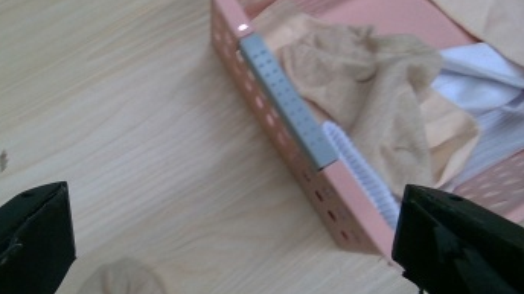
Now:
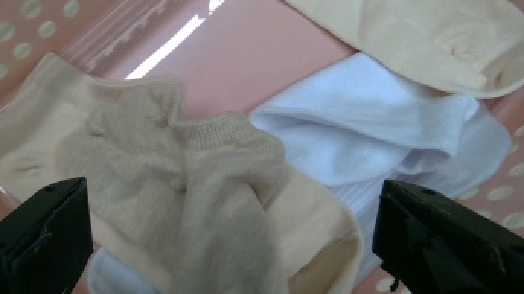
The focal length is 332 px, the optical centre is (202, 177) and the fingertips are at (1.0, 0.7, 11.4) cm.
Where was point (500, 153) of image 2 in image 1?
out of view
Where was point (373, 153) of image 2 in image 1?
[491, 90]
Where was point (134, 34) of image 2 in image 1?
[333, 1]
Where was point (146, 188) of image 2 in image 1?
[336, 81]
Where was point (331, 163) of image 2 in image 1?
[458, 95]
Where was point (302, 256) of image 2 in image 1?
[436, 140]
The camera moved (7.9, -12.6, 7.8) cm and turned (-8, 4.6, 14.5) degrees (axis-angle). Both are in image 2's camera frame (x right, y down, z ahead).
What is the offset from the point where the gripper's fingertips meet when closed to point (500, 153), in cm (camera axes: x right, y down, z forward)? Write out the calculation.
Match in image 1: out of view, so can't triangulate
Depth by eye ≈ 16.0 cm
Right of the camera = (x − centre x) × depth ÷ focal length = (500 − 202) × 16.0 ÷ 332 = 14.4 cm
Down from the camera = (y − centre y) × depth ÷ focal length = (153 − 177) × 16.0 ÷ 332 = -1.2 cm
From the fingertips = (right, down, depth) − fingertips = (14.4, -1.2, 16.0) − (1.0, 0.7, 11.4) = (13.4, -1.9, 4.6) cm
If I closed now, would that point be between the fingertips? no
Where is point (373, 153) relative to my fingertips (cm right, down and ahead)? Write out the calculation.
Match in image 1: (491, 90)
Lens distortion: small
Corrected for the turn = (491, 90) rotated by (8, -4.6, -14.5) degrees = (427, -22)
Disparity in y = -22 − 153 = -175 px
Pixels from centre = -22 − 177 = -199 px
Depth = (focal length × move down − pixels from centre × move ahead) ÷ disparity = (332 × (-12.6) − (-199) × 7.8) ÷ (-175) = (-4183.2 − (-1552.2)) ÷ (-175) = -2631 ÷ (-175) = 15.0 cm
Right of the camera = (x − centre x) × depth ÷ focal length = (373 − 202) × 15.0 ÷ 332 = 7.7 cm
Down from the camera = (y − centre y) × depth ÷ focal length = (153 − 177) × 15.0 ÷ 332 = -1.1 cm
From the fingertips = (right, down, depth) − fingertips = (7.7, -1.1, 15.0) − (1.0, 0.7, 11.4) = (6.7, -1.8, 3.6) cm
If I closed now, would that point be between the fingertips? no
